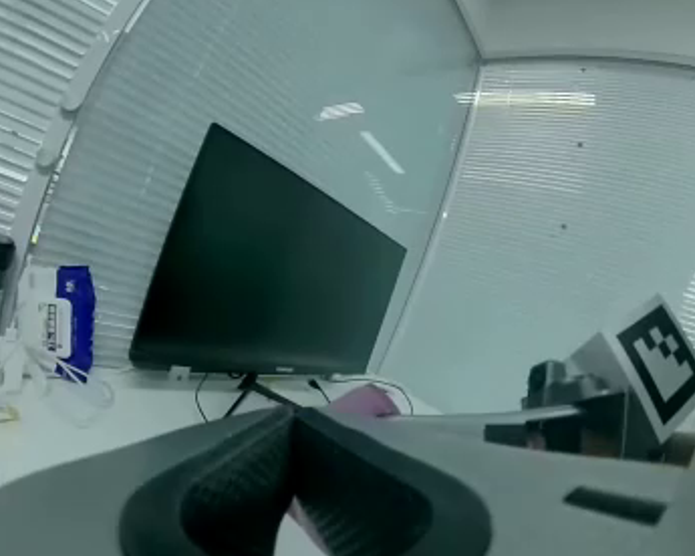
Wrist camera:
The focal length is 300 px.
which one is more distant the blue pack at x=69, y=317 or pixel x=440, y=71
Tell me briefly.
It's pixel x=440, y=71.
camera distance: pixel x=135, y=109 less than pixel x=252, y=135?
Yes.
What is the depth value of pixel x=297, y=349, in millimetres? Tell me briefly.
Maybe 616 mm.
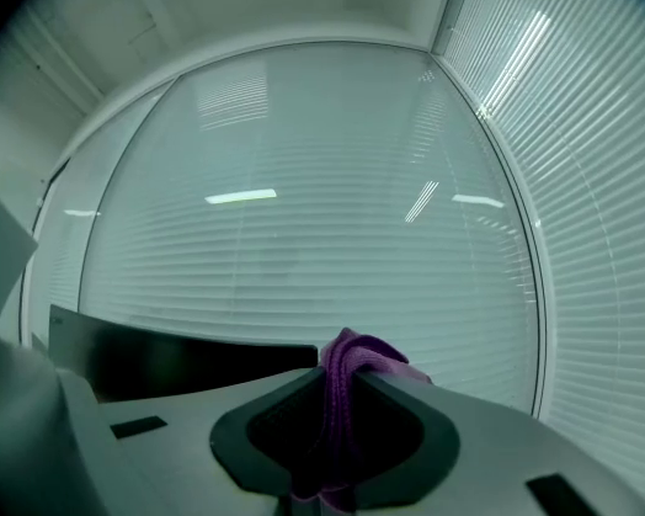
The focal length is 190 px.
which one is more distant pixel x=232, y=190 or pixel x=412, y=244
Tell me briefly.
It's pixel x=232, y=190.
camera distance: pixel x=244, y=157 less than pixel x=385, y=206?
No.
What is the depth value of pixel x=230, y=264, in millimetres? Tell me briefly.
Maybe 330 mm.
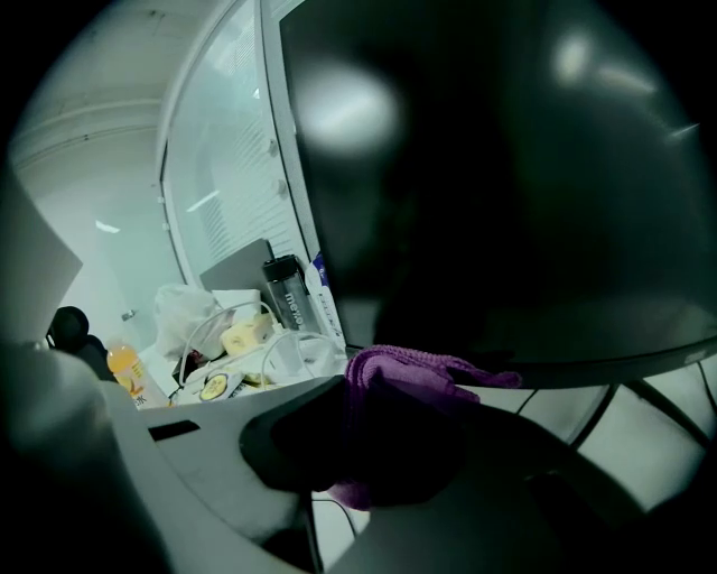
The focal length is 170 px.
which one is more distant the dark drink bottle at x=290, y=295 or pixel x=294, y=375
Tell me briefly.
It's the dark drink bottle at x=290, y=295.
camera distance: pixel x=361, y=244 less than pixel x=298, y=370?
Yes.
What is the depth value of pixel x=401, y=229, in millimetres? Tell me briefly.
Maybe 77 mm.
